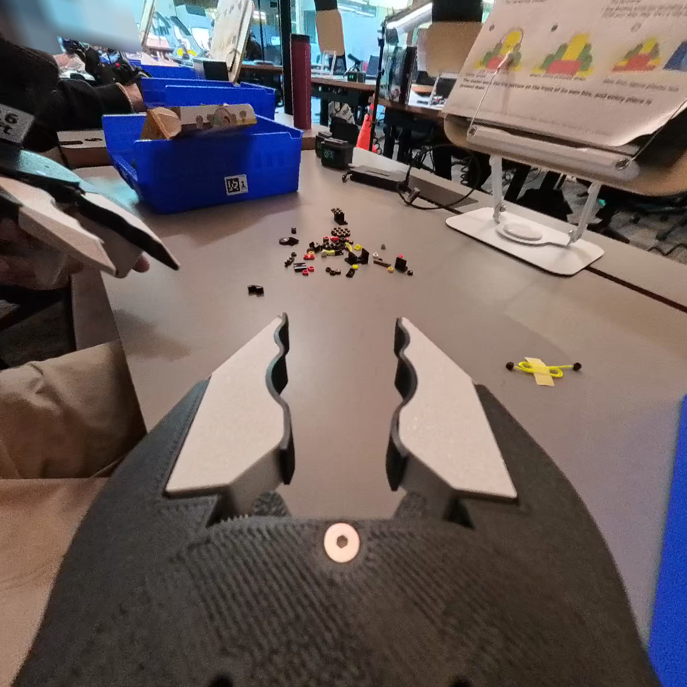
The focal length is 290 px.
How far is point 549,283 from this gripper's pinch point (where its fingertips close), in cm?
38.6

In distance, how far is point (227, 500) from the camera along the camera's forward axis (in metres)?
0.06

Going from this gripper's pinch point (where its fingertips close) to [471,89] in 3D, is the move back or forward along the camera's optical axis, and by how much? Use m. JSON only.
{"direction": "forward", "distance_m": 0.266}

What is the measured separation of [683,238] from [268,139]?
363.5cm

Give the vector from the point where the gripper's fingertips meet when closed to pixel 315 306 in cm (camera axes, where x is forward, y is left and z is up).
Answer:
(17.5, 3.2, 2.8)

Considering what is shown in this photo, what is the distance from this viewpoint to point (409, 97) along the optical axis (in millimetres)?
2013

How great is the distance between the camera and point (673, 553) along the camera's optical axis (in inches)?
6.56

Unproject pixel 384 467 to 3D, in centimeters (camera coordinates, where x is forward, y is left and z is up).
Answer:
(20.1, -2.8, -8.7)

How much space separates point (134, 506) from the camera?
0.192 feet

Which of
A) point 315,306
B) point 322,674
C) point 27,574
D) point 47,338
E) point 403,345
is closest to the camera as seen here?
point 322,674

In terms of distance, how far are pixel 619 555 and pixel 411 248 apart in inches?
15.50

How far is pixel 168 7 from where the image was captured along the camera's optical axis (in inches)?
161.04

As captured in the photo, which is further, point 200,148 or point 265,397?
point 200,148

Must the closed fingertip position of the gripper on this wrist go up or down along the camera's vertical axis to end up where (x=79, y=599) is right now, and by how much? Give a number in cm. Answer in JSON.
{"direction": "down", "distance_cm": 5.6}

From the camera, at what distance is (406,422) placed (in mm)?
77

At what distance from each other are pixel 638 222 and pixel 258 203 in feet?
12.04

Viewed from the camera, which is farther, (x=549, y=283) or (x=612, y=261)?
(x=612, y=261)

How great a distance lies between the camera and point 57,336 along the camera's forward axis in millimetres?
1183

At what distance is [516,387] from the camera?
0.26m

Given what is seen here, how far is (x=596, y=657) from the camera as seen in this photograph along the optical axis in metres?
0.04

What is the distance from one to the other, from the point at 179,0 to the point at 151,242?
6.48 meters

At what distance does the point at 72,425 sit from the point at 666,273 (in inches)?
32.15

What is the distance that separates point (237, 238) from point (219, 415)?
16.34 inches

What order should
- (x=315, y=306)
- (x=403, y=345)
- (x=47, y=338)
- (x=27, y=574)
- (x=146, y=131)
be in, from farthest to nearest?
(x=47, y=338) → (x=146, y=131) → (x=315, y=306) → (x=27, y=574) → (x=403, y=345)

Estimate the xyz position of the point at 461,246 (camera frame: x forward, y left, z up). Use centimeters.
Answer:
(46.4, -19.0, 15.6)

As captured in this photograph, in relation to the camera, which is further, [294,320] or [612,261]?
[612,261]

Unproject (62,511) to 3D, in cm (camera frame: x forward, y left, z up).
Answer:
(22.8, 22.2, -13.3)
